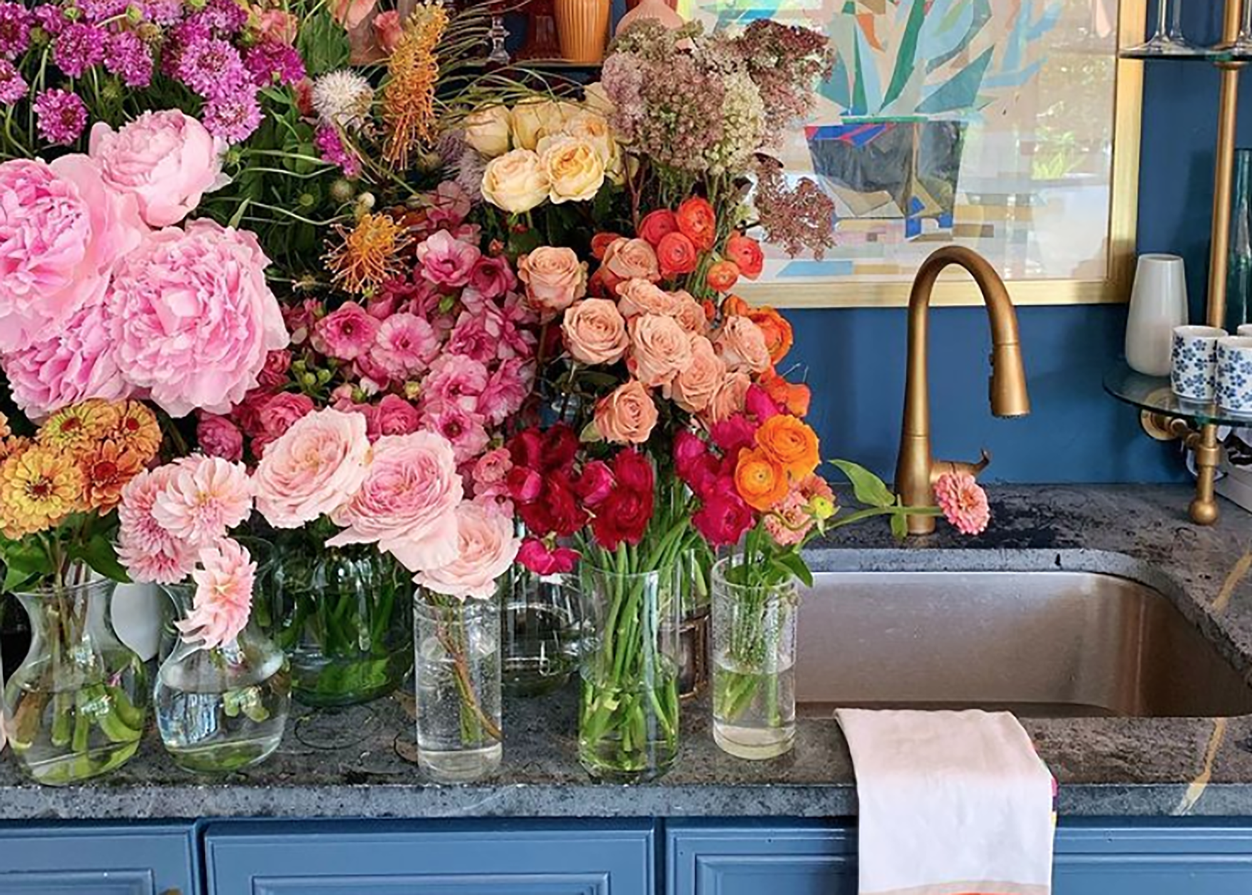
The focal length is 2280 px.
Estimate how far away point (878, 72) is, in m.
3.02
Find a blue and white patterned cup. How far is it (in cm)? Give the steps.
Position in the image: (1194, 362)
Opposite edges: (1192, 400), (1197, 326)
Apparent size = √((1197 − 1192)² + (400 − 326)²) = 74 px
True size ≈ 9.3 cm
Distance from the camera = focal length × true size / apparent size = 2280 × 9.3 / 74 = 286.5 cm
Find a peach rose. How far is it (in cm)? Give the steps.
Position in the image: (697, 377)
Opposite edges: (685, 410), (711, 342)
Apparent size = √((711 − 685)² + (410 − 342)²) = 73 px
True size ≈ 6.8 cm
Distance from the camera = focal length × true size / apparent size = 2280 × 6.8 / 73 = 212.4 cm
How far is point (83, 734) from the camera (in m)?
2.25
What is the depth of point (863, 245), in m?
3.07
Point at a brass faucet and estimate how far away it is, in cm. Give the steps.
Position in the image: (918, 384)
Opposite edges: (915, 532), (980, 256)
Apparent size = √((980 − 915)² + (532 − 256)²) = 284 px
True size ≈ 36.2 cm
Distance from the camera = focal length × true size / apparent size = 2280 × 36.2 / 284 = 290.6 cm
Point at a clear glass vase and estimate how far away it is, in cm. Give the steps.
Position in the image: (628, 673)
Opposite edges: (626, 781), (631, 573)
Apparent size = √((631 − 626)² + (781 − 573)²) = 208 px
True size ≈ 20.5 cm
Distance from the camera = focal length × true size / apparent size = 2280 × 20.5 / 208 = 224.7 cm
